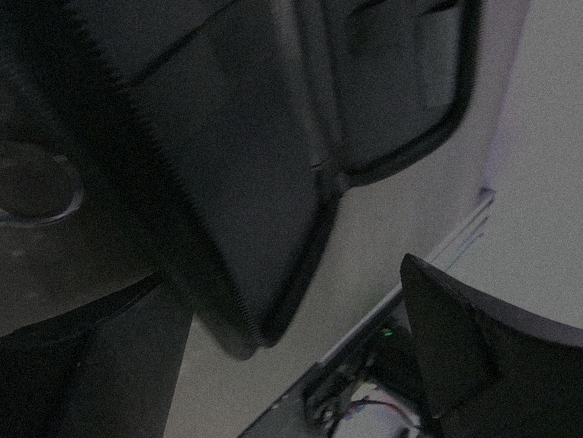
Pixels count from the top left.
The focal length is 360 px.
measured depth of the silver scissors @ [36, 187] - 10.1 centimetres.
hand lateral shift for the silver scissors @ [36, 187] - Left: 7.5 centimetres.
